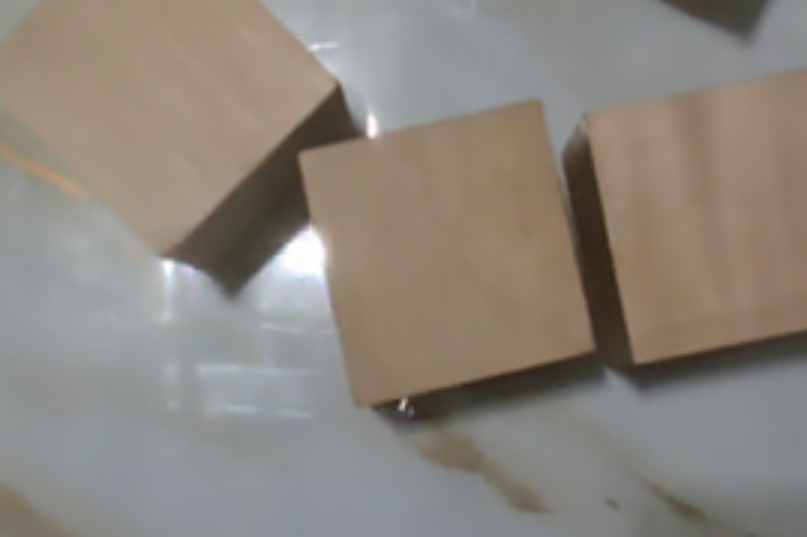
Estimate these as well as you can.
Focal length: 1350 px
width of the block seen at (436, 199) in scene: 5.6 cm
